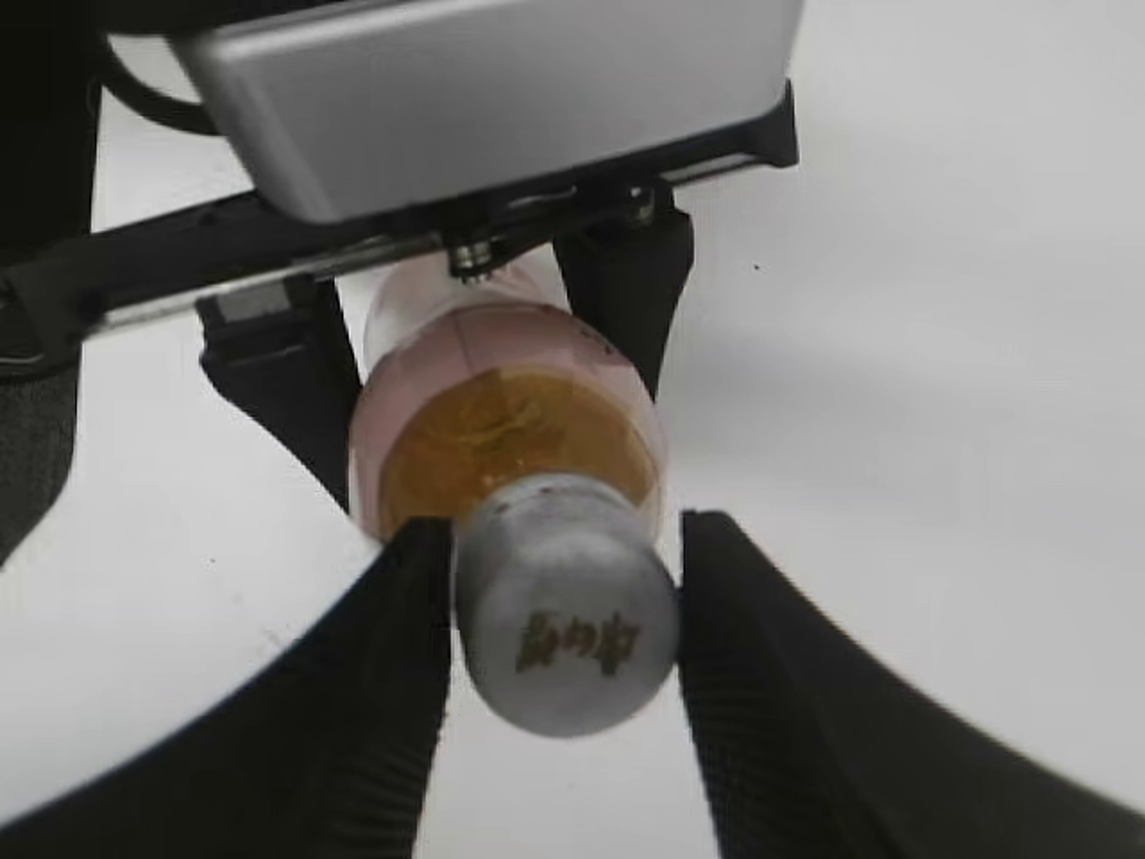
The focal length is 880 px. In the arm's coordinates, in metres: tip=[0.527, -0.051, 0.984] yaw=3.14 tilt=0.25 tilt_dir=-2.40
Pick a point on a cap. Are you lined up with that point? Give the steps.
Cap: pixel (568, 609)
Going straight down, the gripper lands at: (568, 580)
Offset right in the picture ≈ -0.002 m
Offset up in the picture ≈ 0.002 m
Picture right, in the arm's axes = (cos(yaw), sin(yaw)) = (cos(3.14), sin(3.14)) = (-1.000, 0.002)
Picture up, in the arm's axes = (-sin(yaw), cos(yaw)) = (-0.002, -1.000)
Move = offset right · picture right + offset up · picture up = -0.002 · (-1.000, 0.002) + 0.002 · (-0.002, -1.000) = (0.002, -0.002) m
Goal = tip + move = (0.527, -0.051) + (0.002, -0.002) = (0.529, -0.053) m
Distance to move = √(0.002² + (-0.002)²) = 0.003 m
Lined up (within 0.02 m)? 0.003 < 0.02, so yes
